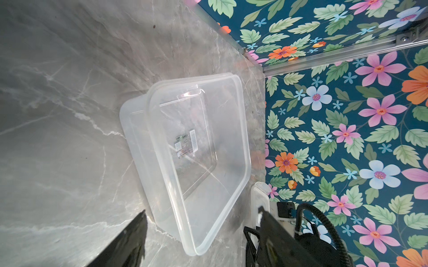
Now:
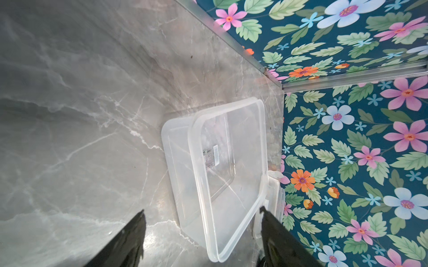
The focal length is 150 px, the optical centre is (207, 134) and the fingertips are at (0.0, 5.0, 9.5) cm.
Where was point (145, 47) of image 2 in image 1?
[87, 7]
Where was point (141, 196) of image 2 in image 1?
[99, 192]
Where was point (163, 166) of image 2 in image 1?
[126, 155]
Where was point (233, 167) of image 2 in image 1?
[214, 153]
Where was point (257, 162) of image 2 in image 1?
[239, 146]
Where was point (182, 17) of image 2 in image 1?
out of view
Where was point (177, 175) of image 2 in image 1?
[146, 165]
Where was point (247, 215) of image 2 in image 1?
[230, 201]
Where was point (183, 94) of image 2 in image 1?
[146, 70]
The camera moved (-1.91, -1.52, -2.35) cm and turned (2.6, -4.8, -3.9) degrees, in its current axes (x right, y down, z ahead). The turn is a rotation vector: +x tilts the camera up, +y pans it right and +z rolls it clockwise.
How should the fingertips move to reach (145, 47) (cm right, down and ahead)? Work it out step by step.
Match in image 1: (87, 7)
Lens distortion: small
Corrected for the turn = (87, 7) rotated by (-2.6, 4.8, 3.9) degrees = (118, 18)
Shift in y = 18 - 47 = -29 px
Pixels from centre = 18 - 134 = -116 px
Depth = (focal length * move down - pixels from centre * move ahead) / shift = (150 * (-1.52) - (-116) * (-2.35)) / (-29) = (-228 - 272.6) / (-29) = -500.6 / (-29) = 17.3 cm
Right of the camera ~ -7.1 cm
Down from the camera ~ -9.4 cm
Offset = (right, down, depth) - fingertips = (-7.1, -9.4, 17.3) - (0.0, 5.0, 9.5) = (-7.1, -14.4, 7.8) cm
If I closed now, would that point be between the fingertips? no
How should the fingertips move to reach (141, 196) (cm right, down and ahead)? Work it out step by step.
Match in image 1: (99, 192)
Lens distortion: small
Corrected for the turn = (99, 192) rotated by (-2.6, 4.8, 3.9) degrees = (112, 190)
Shift in x = 112 - 141 = -29 px
Pixels from centre = 112 - 207 = -95 px
Depth = (focal length * move right - pixels from centre * move ahead) / shift = (150 * (-1.91) - (-95) * (-2.35)) / (-29) = (-286.5 - 223.25) / (-29) = -509.75 / (-29) = 17.6 cm
Right of the camera ~ -7.7 cm
Down from the camera ~ 6.8 cm
Offset = (right, down, depth) - fingertips = (-7.7, 6.8, 17.6) - (0.0, 5.0, 9.5) = (-7.7, 1.8, 8.1) cm
If I closed now, would that point be between the fingertips? no
